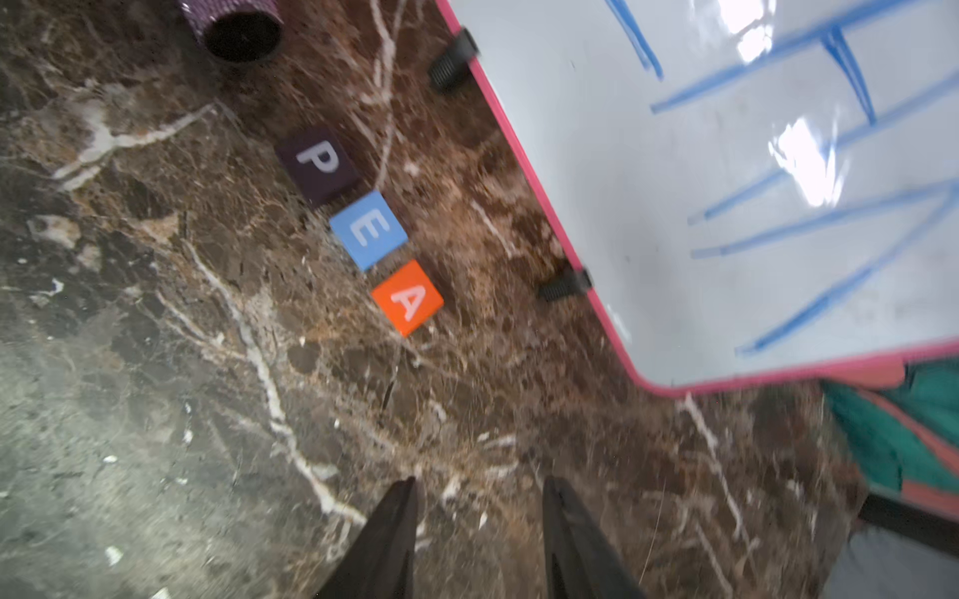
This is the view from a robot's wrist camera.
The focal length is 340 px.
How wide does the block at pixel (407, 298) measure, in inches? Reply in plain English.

A gripper closing on the block at pixel (407, 298) needs an opening of about 1.2 inches.

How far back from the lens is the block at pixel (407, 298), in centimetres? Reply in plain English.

The block at pixel (407, 298) is at a depth of 18.8 centimetres.

